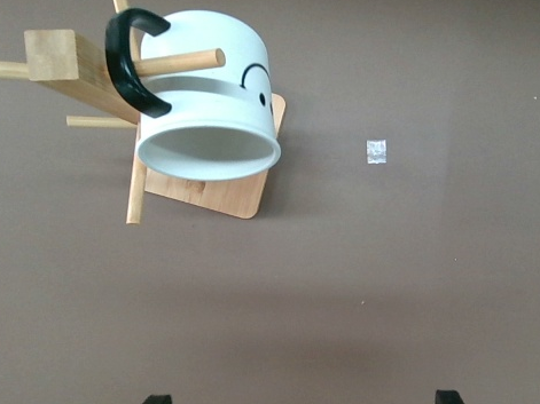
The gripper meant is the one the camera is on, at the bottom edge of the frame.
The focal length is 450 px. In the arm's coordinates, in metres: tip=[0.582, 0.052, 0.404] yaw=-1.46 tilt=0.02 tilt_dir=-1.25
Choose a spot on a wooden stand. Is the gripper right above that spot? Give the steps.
Wooden stand: pixel (68, 57)
Spot straight below the gripper: (322, 256)
Error right in the image: about -0.123 m
Error up in the image: about 0.151 m
Image right, in the arm's axes = (cos(yaw), sin(yaw)) = (cos(-1.46), sin(-1.46)) = (0.111, -0.994)
Image up, in the arm's axes = (-sin(yaw), cos(yaw)) = (0.994, 0.111)
Move = error right * image right + error up * image up = -0.123 * (0.111, -0.994) + 0.151 * (0.994, 0.111) = (0.136, 0.139) m
Target = tip + move = (0.582, 0.052) + (0.136, 0.139) = (0.718, 0.191) m
Length of the move = sqrt(0.136^2 + 0.139^2) = 0.194 m
Lined up (within 0.02 m)? 0.194 >= 0.02, so no
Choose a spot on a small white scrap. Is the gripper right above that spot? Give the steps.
Small white scrap: pixel (377, 152)
Spot straight below the gripper: (322, 256)
Error right in the image: about 0.074 m
Error up in the image: about 0.132 m
Image right, in the arm's axes = (cos(yaw), sin(yaw)) = (cos(-1.46), sin(-1.46)) = (0.111, -0.994)
Image up, in the arm's axes = (-sin(yaw), cos(yaw)) = (0.994, 0.111)
Move = error right * image right + error up * image up = 0.074 * (0.111, -0.994) + 0.132 * (0.994, 0.111) = (0.139, -0.059) m
Target = tip + move = (0.582, 0.052) + (0.139, -0.059) = (0.721, -0.007) m
Length of the move = sqrt(0.139^2 + (-0.059)^2) = 0.151 m
Lined up (within 0.02 m)? 0.151 >= 0.02, so no
